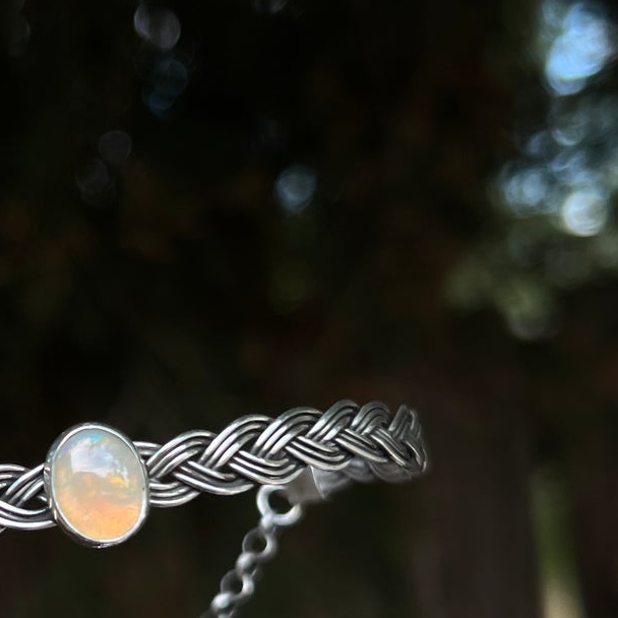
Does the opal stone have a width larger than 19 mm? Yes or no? No.
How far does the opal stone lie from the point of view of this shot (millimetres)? 153 mm.
